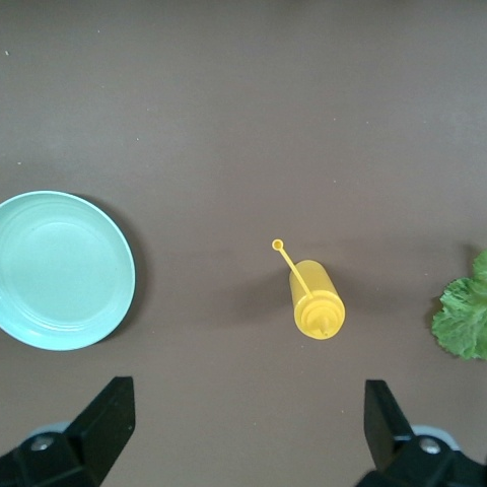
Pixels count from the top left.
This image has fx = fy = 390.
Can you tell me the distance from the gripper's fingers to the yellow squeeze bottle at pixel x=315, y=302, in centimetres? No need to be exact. Approximately 20 centimetres.
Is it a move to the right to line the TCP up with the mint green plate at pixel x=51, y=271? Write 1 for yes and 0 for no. 0
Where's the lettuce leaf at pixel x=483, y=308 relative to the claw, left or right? From what I can see, right.
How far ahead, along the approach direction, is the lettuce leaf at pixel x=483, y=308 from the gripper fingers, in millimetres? Looks like 320 millimetres.
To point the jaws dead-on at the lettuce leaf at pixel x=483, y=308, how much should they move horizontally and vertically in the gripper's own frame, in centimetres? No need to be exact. It's 27 centimetres right and 6 centimetres down in the gripper's frame.
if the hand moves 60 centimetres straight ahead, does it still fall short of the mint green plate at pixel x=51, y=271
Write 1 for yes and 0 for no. 0
